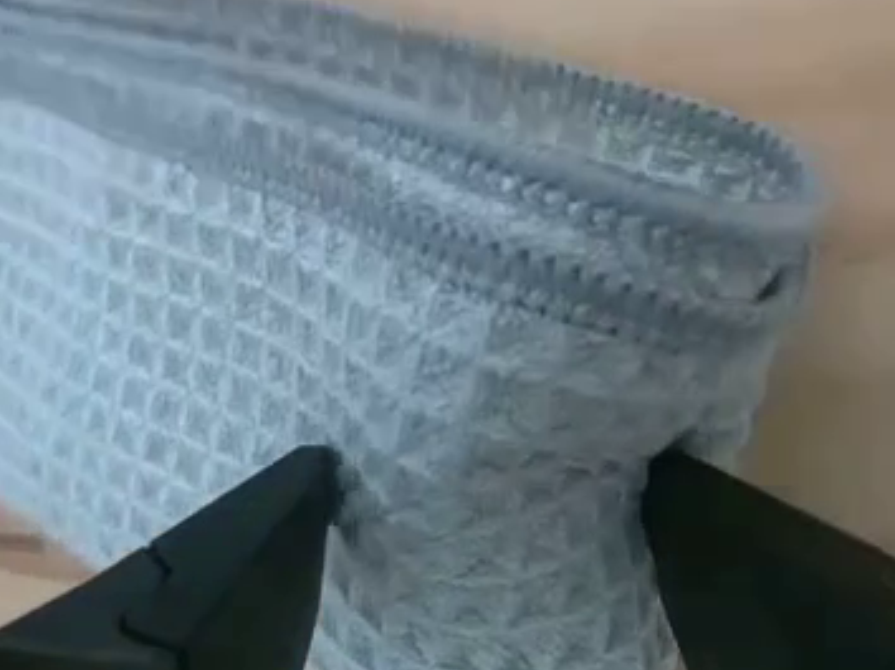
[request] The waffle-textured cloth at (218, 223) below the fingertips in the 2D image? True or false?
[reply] false
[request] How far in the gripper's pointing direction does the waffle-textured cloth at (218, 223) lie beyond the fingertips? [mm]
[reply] 27
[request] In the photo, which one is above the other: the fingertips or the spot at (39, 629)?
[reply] the fingertips
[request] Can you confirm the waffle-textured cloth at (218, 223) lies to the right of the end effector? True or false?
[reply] false
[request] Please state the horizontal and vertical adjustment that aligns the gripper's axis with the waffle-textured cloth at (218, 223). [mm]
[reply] 43 left, 28 up
